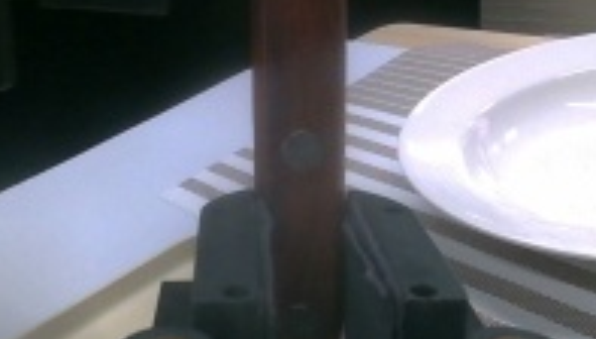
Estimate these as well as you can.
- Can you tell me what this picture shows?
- A dark gripper holds a reddish-brown wooden handle with a round rivet, with a white dish on a striped placemat beside it.
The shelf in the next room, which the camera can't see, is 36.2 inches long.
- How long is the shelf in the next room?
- 36.2 inches
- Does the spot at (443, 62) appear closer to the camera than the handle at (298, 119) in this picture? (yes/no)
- No.
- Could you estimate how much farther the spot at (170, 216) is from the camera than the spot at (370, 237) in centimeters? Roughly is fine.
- 30 cm.
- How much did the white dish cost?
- Can't tell from the photo.
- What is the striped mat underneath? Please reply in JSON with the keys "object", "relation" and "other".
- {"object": "striped mat", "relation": "under", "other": "white plate"}
